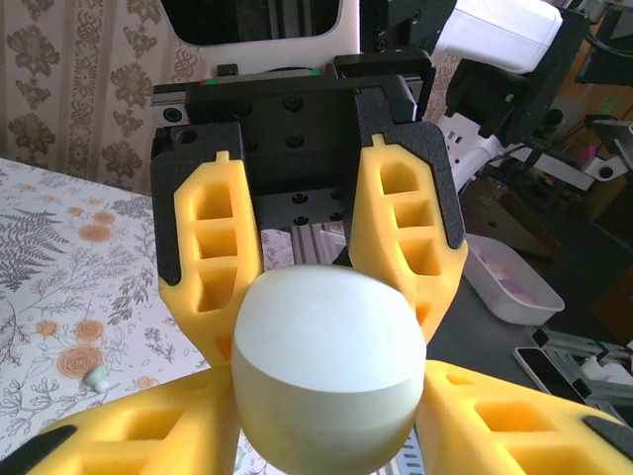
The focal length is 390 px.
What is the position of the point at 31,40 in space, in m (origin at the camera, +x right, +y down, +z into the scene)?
(-0.430, -0.295, 0.569)

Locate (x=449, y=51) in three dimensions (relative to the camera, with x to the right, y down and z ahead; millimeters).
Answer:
(95, -137, 281)

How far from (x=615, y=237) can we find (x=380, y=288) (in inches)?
220.36

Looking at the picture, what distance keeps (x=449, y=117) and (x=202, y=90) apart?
355mm

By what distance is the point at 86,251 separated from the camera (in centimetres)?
50.9

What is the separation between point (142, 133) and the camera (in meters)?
0.67

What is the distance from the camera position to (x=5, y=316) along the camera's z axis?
0.40 meters

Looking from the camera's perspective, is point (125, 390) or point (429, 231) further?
point (125, 390)

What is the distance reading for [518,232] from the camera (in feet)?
4.86

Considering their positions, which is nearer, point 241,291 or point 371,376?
point 371,376

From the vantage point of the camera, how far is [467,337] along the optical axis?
0.69 metres

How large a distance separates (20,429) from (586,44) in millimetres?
702

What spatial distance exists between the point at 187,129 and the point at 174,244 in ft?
0.12

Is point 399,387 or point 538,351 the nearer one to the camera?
point 399,387

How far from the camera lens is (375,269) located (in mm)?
110

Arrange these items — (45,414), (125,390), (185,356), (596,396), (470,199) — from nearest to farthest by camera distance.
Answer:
(45,414), (125,390), (185,356), (596,396), (470,199)

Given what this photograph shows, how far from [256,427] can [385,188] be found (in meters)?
0.07

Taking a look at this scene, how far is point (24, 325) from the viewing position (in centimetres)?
39.4

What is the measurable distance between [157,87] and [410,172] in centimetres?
8.7

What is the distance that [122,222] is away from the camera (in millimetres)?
583

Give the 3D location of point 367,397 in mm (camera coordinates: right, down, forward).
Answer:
(8, 27, 66)

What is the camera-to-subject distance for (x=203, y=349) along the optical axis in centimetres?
9.9

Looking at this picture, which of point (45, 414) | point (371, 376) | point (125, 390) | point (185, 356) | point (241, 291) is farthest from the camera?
point (185, 356)
